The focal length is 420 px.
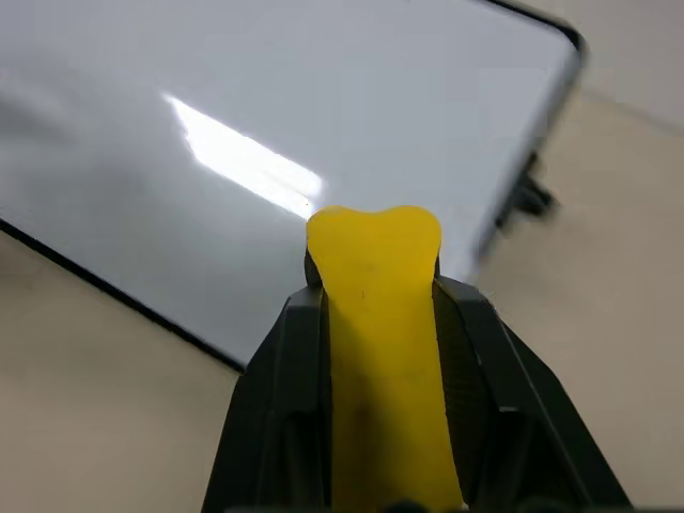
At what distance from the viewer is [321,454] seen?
6.5 cm

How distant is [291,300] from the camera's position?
86 millimetres

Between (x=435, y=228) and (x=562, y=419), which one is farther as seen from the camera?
(x=435, y=228)

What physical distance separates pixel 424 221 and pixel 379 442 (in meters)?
0.053

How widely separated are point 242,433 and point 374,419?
0.033m

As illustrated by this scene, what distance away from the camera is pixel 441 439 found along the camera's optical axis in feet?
0.271

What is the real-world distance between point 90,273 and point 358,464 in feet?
0.562

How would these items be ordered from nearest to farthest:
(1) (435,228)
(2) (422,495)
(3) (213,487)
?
(3) (213,487) < (2) (422,495) < (1) (435,228)

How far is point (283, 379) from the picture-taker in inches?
2.56

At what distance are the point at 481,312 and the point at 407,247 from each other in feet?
0.098

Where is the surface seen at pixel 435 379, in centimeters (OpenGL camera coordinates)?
(2.1, -2.6, -8.8)

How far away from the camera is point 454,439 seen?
7.8 cm

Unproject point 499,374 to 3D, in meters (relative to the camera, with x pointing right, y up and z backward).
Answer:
(0.025, -0.019, -0.065)

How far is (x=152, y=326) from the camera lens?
0.642 ft

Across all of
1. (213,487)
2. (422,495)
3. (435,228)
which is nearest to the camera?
(213,487)

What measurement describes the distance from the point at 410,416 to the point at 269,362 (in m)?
0.034

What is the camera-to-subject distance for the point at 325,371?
7.3 centimetres

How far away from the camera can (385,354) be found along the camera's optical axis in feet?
0.294

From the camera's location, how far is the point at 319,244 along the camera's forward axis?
0.101m

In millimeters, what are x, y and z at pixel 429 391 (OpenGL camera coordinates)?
(19, -28, -87)

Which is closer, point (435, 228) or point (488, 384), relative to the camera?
point (488, 384)

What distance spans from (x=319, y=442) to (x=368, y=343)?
3.0 centimetres
